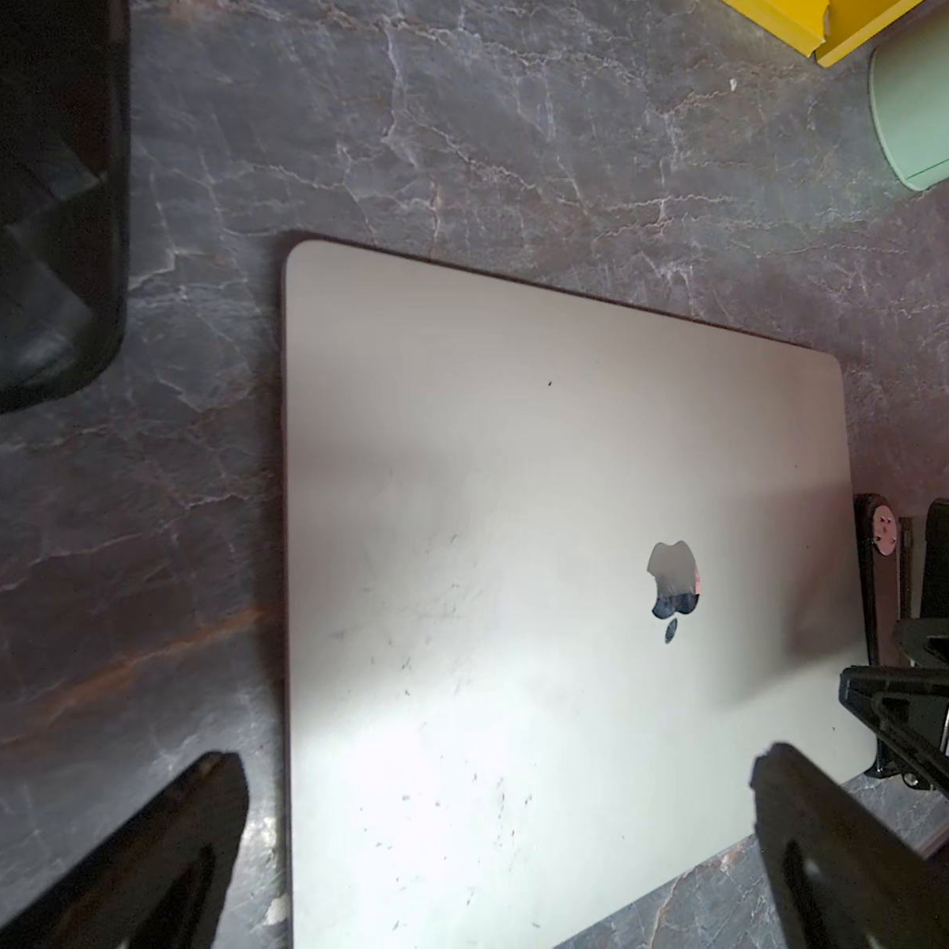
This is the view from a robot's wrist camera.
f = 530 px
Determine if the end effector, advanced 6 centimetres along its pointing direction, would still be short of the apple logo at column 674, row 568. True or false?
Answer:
true
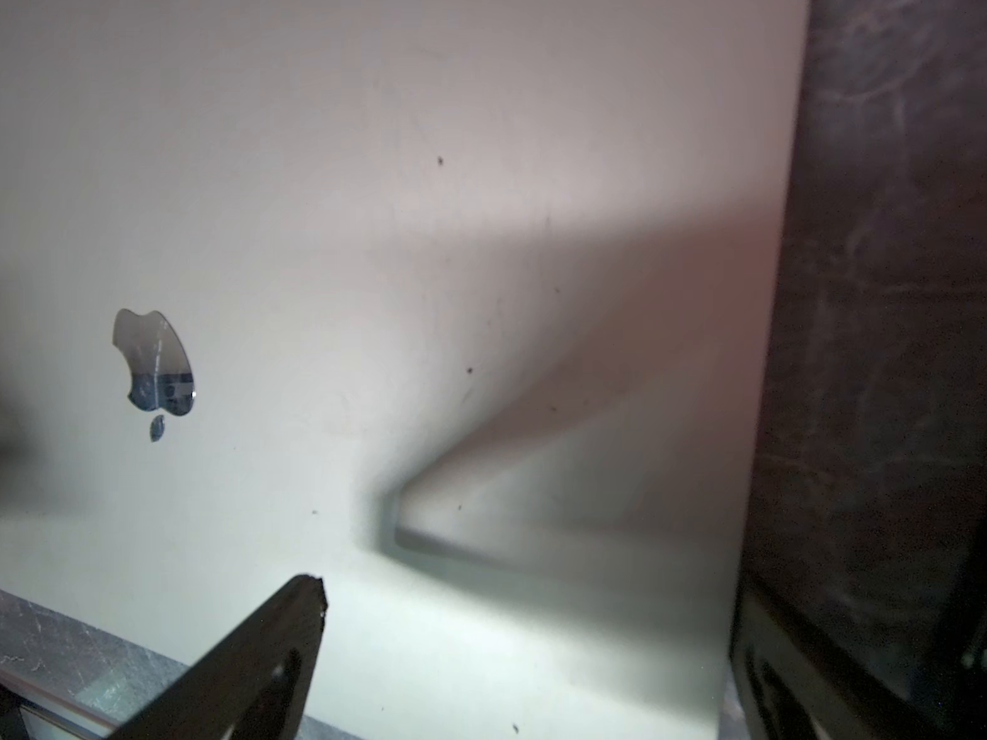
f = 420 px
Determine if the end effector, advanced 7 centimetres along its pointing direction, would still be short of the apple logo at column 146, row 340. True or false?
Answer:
false
